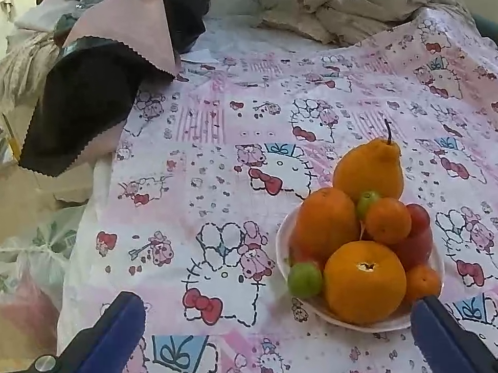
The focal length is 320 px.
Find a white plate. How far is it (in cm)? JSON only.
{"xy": [401, 320], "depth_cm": 28.2}
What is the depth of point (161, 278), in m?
0.312
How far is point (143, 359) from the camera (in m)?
0.240
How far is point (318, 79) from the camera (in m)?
0.726
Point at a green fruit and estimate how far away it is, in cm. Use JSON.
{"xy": [304, 280], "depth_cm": 27.6}
